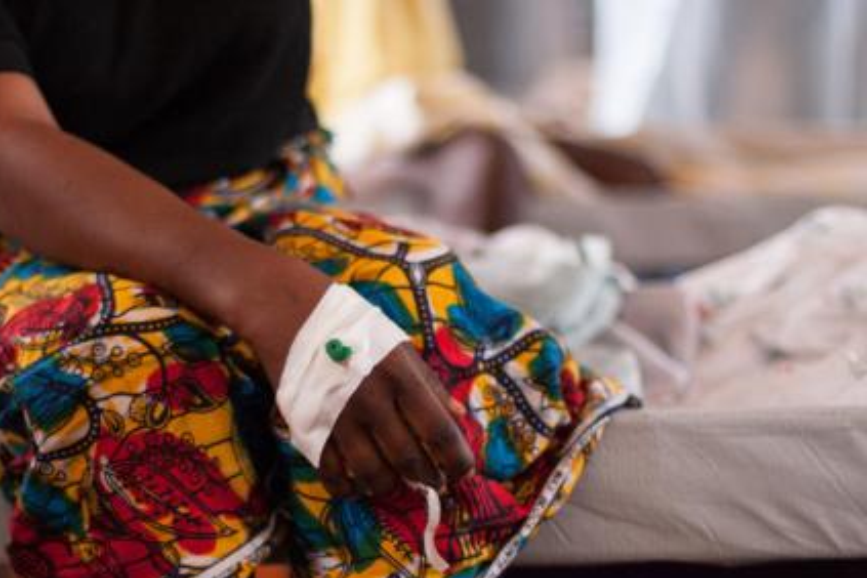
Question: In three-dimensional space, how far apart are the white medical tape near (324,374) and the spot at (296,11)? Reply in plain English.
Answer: Somewhere around 0.38 m.

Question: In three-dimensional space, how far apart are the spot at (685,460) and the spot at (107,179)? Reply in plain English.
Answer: Somewhere around 0.40 m.

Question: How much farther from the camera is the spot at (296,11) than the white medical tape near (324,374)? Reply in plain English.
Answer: About 0.28 m.

